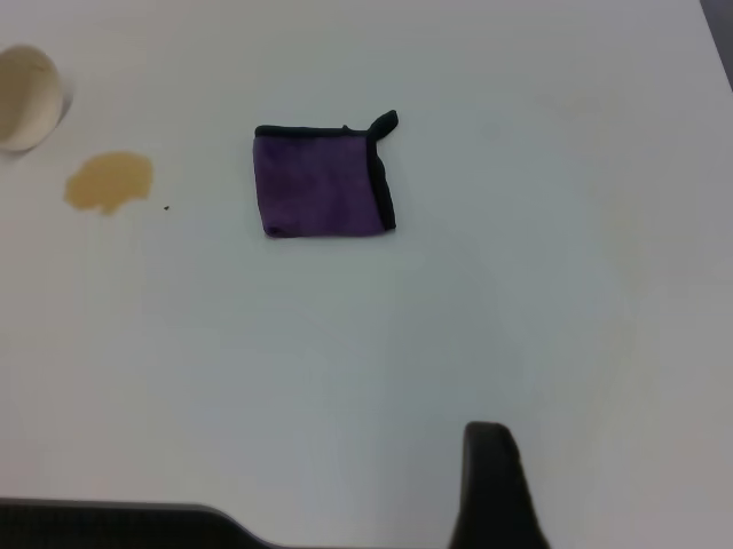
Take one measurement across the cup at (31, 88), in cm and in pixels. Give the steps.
Real span ≈ 9.0 cm
Endpoints: (31, 46), (31, 146)
Apparent span = 146 - 46 = 100 px
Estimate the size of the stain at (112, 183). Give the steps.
Real span ≈ 7.2 cm
Endpoints: (67, 183), (151, 183)
Apparent span = 151 - 67 = 84 px
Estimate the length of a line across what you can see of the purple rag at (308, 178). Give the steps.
Real span ≈ 11.0 cm
Endpoints: (255, 183), (383, 173)
Apparent span = √((383 - 255)² + (183 - 173)²) = 128 px
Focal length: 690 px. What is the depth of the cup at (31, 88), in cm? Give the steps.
Depth = focal length · real span / apparent span = 690 · 9.0 / 100 = 62.1 cm
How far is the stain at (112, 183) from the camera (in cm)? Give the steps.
Depth = focal length · real span / apparent span = 690 · 7.2 / 84 = 59.1 cm
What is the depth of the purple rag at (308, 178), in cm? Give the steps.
Depth = focal length · real span / apparent span = 690 · 11.0 / 128 = 59.3 cm
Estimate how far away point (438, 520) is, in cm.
45.9
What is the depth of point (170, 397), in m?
0.503
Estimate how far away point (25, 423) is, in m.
0.491
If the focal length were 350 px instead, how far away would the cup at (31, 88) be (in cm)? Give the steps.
Depth = focal length · real span / apparent span = 350 · 9.0 / 100 = 31.5 cm
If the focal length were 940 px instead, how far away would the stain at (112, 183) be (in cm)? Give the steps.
Depth = focal length · real span / apparent span = 940 · 7.2 / 84 = 80.6 cm
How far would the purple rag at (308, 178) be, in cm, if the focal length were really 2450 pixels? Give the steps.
Depth = focal length · real span / apparent span = 2450 · 11.0 / 128 = 210.5 cm
